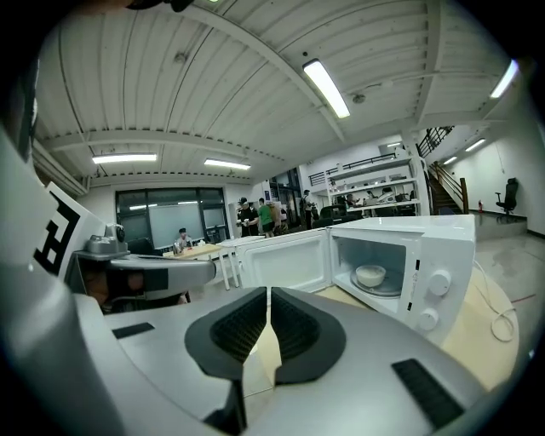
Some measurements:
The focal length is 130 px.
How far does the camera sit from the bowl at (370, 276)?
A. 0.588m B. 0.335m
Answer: B
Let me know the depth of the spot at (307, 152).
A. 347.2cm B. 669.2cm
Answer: A
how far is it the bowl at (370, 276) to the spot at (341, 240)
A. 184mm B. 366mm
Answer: A
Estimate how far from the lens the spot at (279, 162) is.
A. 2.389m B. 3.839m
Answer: B
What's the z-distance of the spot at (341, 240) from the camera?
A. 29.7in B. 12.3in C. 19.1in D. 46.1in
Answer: C
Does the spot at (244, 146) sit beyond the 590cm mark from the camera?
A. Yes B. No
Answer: B
